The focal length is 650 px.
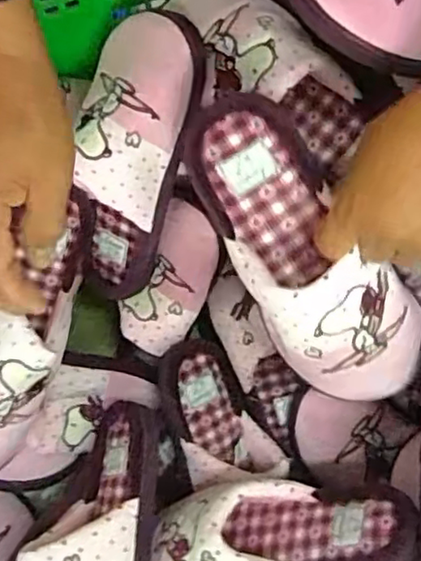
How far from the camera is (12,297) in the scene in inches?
14.30

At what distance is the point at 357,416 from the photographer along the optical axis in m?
0.592

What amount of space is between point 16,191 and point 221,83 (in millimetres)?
209

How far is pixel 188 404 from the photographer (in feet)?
1.944

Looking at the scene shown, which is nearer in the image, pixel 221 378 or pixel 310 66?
pixel 310 66

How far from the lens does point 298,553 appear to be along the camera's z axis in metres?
0.465

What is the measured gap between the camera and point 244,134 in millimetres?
418

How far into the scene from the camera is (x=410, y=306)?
453 millimetres

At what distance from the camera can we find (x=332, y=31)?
0.399 meters

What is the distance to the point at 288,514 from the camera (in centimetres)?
49.9

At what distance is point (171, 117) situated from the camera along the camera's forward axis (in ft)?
1.585

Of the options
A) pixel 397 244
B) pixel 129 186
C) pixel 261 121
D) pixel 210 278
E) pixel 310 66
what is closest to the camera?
pixel 397 244

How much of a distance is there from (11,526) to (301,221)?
44.4 cm

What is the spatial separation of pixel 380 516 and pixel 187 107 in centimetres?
32.8

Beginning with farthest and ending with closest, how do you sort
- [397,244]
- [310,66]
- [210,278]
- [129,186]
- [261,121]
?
[210,278] → [129,186] → [310,66] → [261,121] → [397,244]

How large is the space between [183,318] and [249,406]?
0.371 ft

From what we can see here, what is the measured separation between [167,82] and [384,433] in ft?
1.186

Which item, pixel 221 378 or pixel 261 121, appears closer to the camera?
pixel 261 121

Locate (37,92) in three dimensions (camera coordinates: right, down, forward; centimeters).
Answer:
(-9.1, -9.9, 34.1)

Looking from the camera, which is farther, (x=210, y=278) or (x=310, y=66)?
(x=210, y=278)

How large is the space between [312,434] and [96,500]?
0.203 m

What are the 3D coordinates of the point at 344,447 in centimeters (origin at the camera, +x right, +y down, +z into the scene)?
(12.4, 15.4, 59.7)

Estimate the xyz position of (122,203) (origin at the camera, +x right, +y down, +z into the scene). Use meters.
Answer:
(-0.069, -0.060, 0.506)
